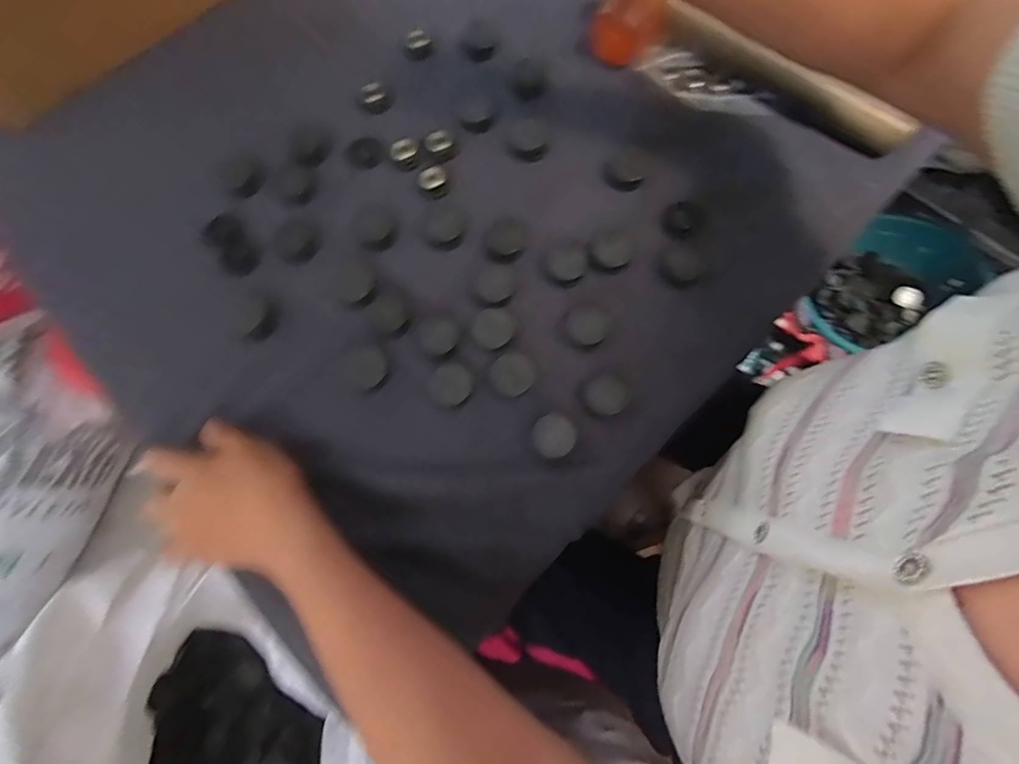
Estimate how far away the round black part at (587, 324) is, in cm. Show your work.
Opposite edges: (562, 327), (611, 327)
True size ≈ 4.0 cm
Size in pixels = 611 − 562 = 49 px
Focal length ≈ 460 px
Distance from the camera = focal length × true size / size in pixels = 460 × 4.0 / 49 = 37.6 cm
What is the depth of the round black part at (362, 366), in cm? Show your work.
Opposite edges: (341, 368), (389, 368)
True size ≈ 3.9 cm
Size in pixels = 389 − 341 = 48 px
Distance from the camera = focal length × true size / size in pixels = 460 × 3.9 / 48 = 37.4 cm
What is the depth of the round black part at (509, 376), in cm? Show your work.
Opposite edges: (488, 374), (537, 374)
True size ≈ 3.8 cm
Size in pixels = 537 − 488 = 49 px
Distance from the camera = focal length × true size / size in pixels = 460 × 3.8 / 49 = 35.7 cm
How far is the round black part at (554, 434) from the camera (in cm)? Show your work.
Opposite edges: (554, 413), (554, 460)
True size ≈ 3.6 cm
Size in pixels = 460 − 413 = 47 px
Distance from the camera = focal length × true size / size in pixels = 460 × 3.6 / 47 = 35.2 cm
